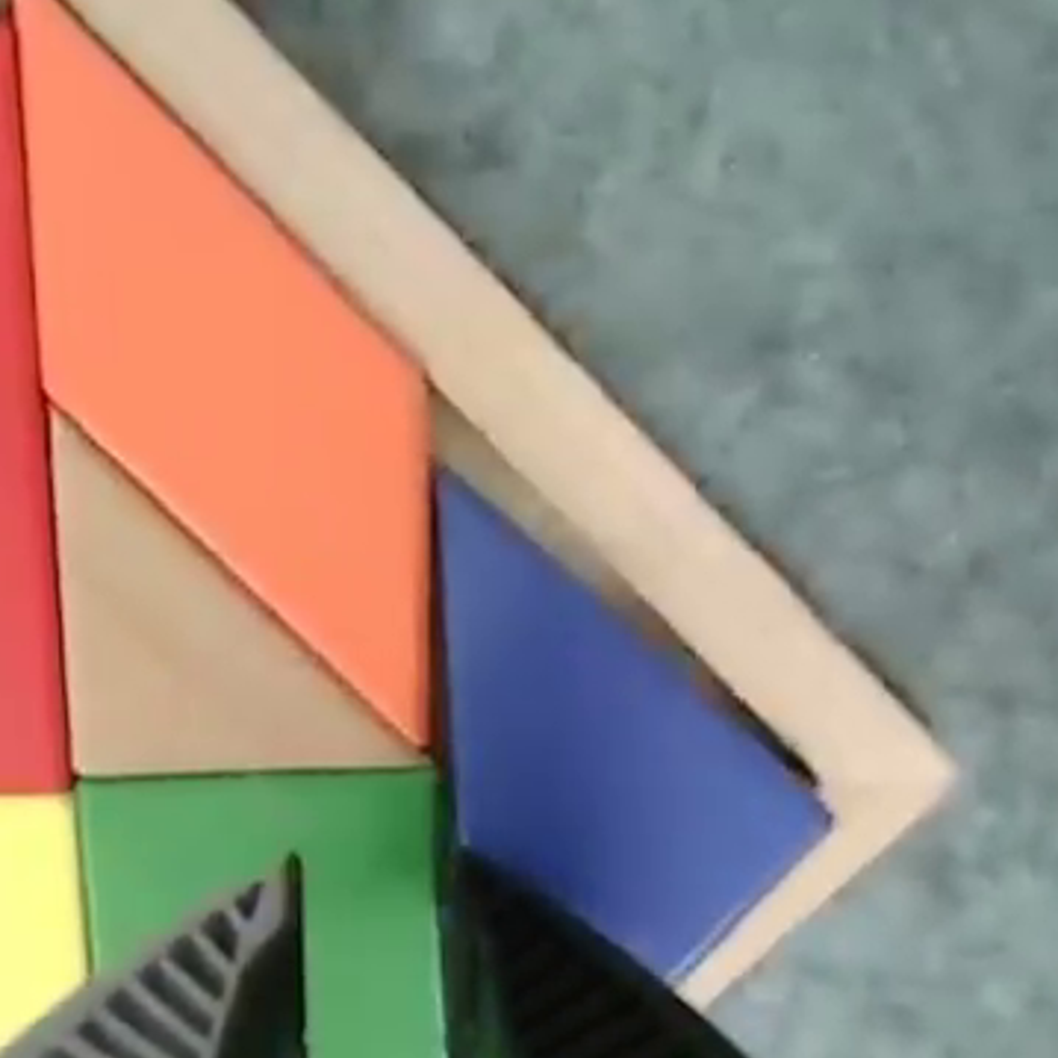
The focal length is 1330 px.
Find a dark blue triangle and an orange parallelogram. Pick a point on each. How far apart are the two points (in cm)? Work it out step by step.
Dark blue triangle: pixel (608, 738), depth ≈ 11.9 cm
Orange parallelogram: pixel (228, 372), depth ≈ 10.9 cm
Gap across the image ≈ 4.4 cm
Depth gap = 11.9 - 10.9 = 1.0 cm
Straight-line distance = sqrt(gap across the image^2 + depth gap^2) = sqrt(4.4^2 + 1.0^2) = 4.5 cm
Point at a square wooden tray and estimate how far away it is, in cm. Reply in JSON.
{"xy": [682, 529], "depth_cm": 11.3}
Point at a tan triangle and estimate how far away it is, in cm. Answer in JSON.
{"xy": [181, 649], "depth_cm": 11.6}
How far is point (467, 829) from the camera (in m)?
0.122
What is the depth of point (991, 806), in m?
0.123
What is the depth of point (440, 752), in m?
0.120
